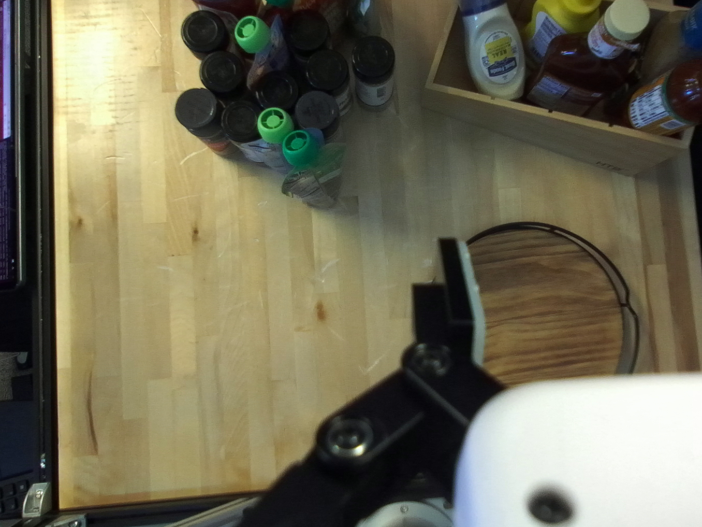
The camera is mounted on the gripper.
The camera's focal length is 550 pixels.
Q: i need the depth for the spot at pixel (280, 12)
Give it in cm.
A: 54.6cm or so.
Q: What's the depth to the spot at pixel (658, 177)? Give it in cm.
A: 63.0cm.
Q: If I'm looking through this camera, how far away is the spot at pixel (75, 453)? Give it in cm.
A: 65.0cm, roughly.
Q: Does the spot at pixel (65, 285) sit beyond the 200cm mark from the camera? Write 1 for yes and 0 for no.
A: 0
